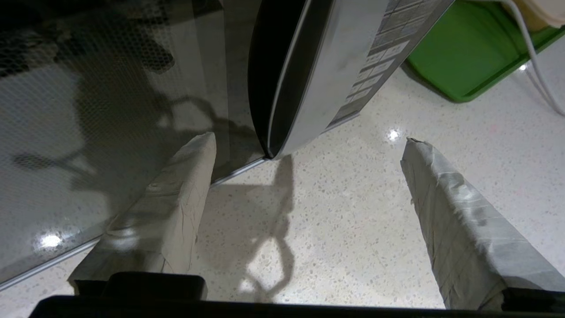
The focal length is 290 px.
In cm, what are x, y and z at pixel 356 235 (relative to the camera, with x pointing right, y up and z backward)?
(8.0, -8.3, -30.8)

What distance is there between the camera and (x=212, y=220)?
28.8 centimetres

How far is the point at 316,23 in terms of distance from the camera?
10.2 cm

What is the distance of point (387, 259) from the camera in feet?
0.998

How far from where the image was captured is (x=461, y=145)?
36.8cm

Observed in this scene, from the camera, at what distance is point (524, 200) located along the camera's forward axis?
1.183 feet

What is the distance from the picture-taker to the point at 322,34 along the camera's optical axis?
0.104 m

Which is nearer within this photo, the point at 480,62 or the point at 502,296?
the point at 502,296

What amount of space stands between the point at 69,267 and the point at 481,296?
304 millimetres

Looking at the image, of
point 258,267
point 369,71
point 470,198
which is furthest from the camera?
point 258,267

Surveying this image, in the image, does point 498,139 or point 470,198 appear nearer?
point 470,198

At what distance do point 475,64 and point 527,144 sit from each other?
0.436 ft

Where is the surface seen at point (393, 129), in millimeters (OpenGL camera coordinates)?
(140, 38, -360)

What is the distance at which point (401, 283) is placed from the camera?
298 millimetres

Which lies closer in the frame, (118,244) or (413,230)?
(118,244)

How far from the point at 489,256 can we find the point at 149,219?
0.091 m

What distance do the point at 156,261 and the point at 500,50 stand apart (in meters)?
0.536

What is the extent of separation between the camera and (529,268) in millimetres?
70

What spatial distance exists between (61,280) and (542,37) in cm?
69.6

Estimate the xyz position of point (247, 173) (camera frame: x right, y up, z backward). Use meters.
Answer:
(-0.039, -0.016, -0.309)

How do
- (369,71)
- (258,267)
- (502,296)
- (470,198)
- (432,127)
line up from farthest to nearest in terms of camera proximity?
(432,127)
(258,267)
(369,71)
(470,198)
(502,296)

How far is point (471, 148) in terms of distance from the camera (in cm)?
37.0

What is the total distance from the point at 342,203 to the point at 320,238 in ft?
0.155
